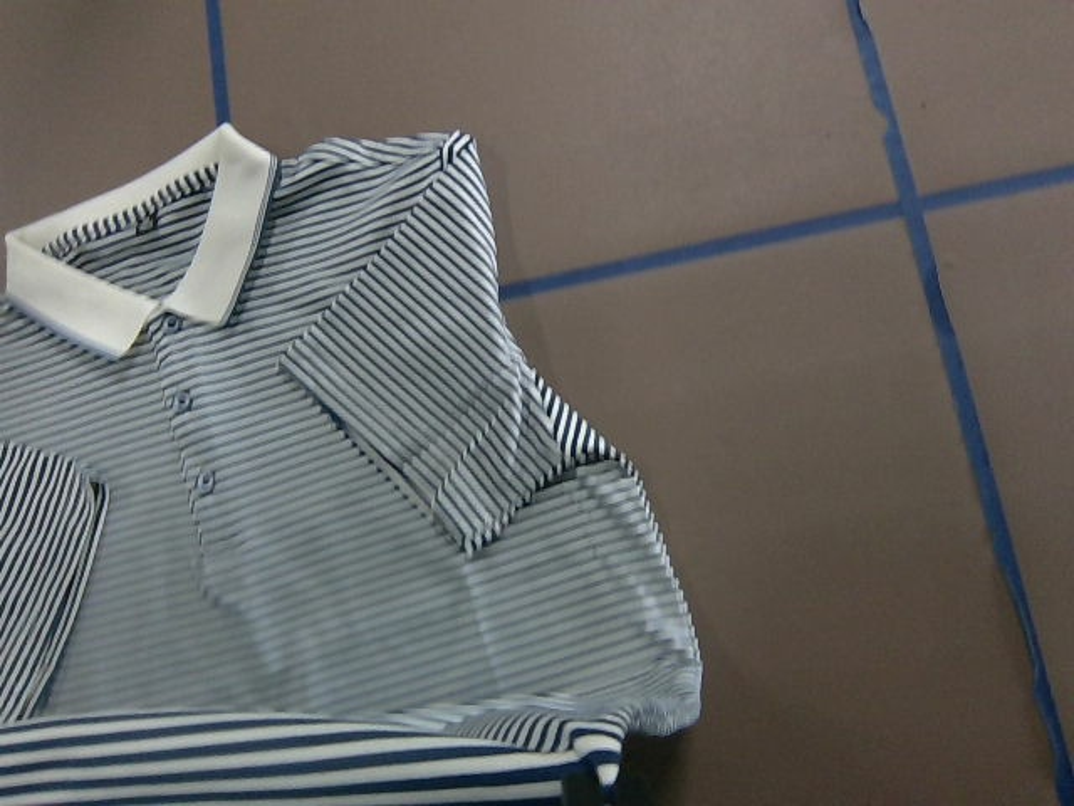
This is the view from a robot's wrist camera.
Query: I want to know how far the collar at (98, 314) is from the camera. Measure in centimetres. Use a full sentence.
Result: From the lens, the collar at (98, 314) is about 48.3 cm away.
